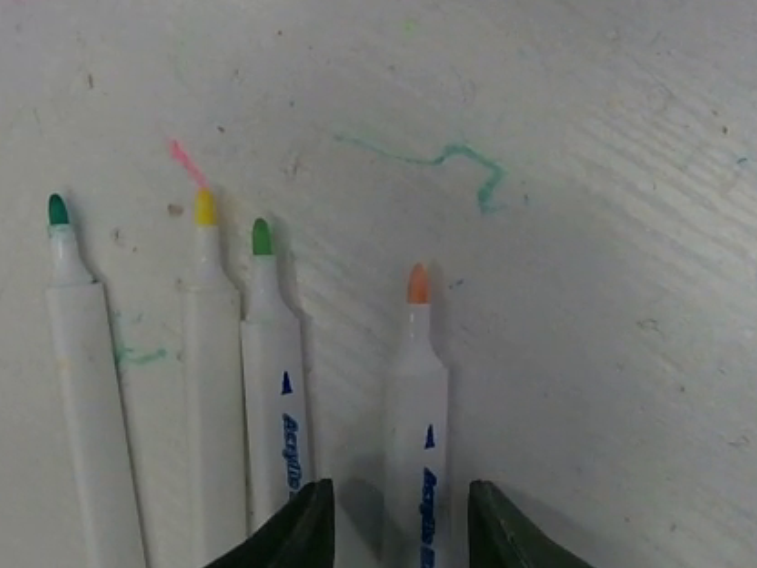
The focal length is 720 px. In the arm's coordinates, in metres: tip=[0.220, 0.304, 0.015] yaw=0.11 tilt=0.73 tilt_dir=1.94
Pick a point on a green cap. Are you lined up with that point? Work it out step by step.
Green cap: at (264, 243)
Spot straight below the gripper: (402, 463)
Offset right in the picture: about -0.029 m
Offset up in the picture: about 0.045 m
Picture right, in the arm's axes = (cos(yaw), sin(yaw)) = (cos(0.11), sin(0.11)) = (0.994, 0.110)
Picture up, in the arm's axes = (-sin(yaw), cos(yaw)) = (-0.110, 0.994)
Move = offset right * picture right + offset up * picture up = -0.029 * (0.994, 0.110) + 0.045 * (-0.110, 0.994) = (-0.034, 0.042) m
Target = tip + move = (0.220, 0.304) + (-0.034, 0.042) = (0.186, 0.346) m
Distance to move = sqrt((-0.034)^2 + 0.042^2) = 0.054 m
Lined up (within 0.02 m)? 0.054 >= 0.02, so no
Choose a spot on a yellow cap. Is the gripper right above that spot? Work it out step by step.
Yellow cap: at (202, 206)
Spot straight below the gripper: (402, 463)
Offset right in the picture: about -0.041 m
Offset up in the picture: about 0.053 m
Picture right, in the arm's axes = (cos(yaw), sin(yaw)) = (cos(0.11), sin(0.11)) = (0.994, 0.110)
Picture up, in the arm's axes = (-sin(yaw), cos(yaw)) = (-0.110, 0.994)
Move = offset right * picture right + offset up * picture up = -0.041 * (0.994, 0.110) + 0.053 * (-0.110, 0.994) = (-0.047, 0.048) m
Target = tip + move = (0.220, 0.304) + (-0.047, 0.048) = (0.173, 0.352) m
Distance to move = sqrt((-0.047)^2 + 0.048^2) = 0.067 m
Lined up (within 0.02 m)? 0.067 >= 0.02, so no
